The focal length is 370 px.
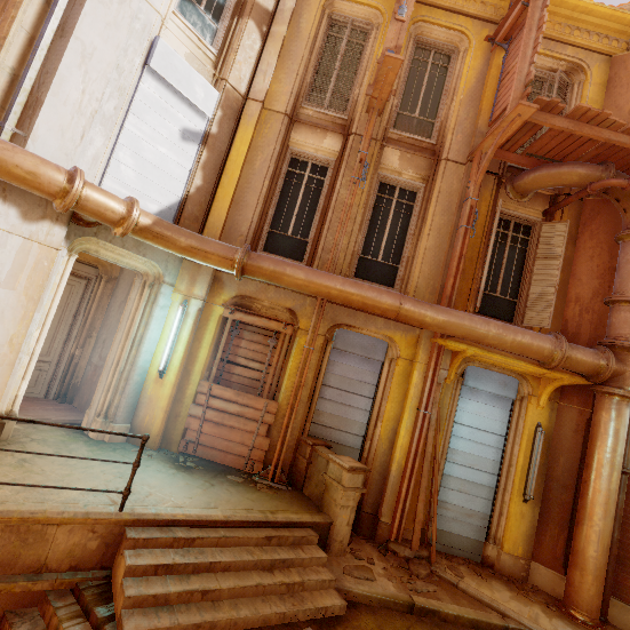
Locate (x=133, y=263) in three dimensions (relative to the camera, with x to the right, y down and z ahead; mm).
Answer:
(-3602, -1020, 6992)

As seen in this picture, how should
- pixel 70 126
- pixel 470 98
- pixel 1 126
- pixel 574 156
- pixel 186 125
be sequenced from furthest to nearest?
pixel 470 98
pixel 574 156
pixel 186 125
pixel 70 126
pixel 1 126

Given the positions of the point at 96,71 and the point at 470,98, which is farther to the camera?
the point at 470,98

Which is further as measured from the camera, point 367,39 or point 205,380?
point 367,39

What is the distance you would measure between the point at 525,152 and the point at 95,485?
34.2ft

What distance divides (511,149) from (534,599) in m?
9.01

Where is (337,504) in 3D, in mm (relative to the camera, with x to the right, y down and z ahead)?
(374, 3294, 6519)

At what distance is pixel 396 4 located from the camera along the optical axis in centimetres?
834

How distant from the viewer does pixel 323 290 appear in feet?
22.8

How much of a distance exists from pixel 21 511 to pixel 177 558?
1889 millimetres

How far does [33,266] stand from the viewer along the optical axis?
5354mm

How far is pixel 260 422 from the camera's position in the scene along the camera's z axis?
760 centimetres

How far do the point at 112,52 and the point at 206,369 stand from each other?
6027 millimetres

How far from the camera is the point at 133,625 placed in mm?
3768

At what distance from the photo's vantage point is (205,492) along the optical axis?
6078 millimetres

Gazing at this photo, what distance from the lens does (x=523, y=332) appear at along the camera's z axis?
7215mm

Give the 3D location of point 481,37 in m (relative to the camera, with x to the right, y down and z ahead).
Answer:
(4.11, -6.89, 9.09)

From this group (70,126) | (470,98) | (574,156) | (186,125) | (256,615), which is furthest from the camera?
(470,98)

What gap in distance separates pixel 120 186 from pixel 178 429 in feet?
16.0

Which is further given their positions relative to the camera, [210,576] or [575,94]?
[575,94]

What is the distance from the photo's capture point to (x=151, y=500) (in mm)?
5270

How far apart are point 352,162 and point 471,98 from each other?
11.0 feet

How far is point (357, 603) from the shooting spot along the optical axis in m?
5.62
